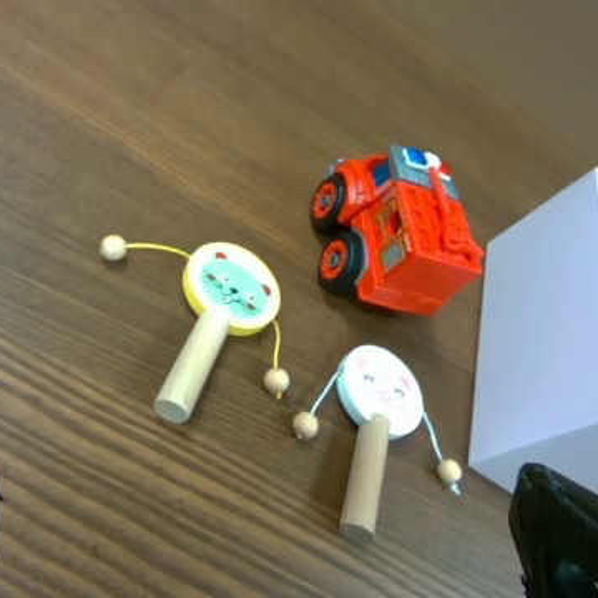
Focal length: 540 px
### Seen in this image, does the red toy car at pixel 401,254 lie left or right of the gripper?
Right.

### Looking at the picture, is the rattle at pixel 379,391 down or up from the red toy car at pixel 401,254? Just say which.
Down.

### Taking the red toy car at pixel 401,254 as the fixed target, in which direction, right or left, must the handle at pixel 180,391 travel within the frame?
Right.

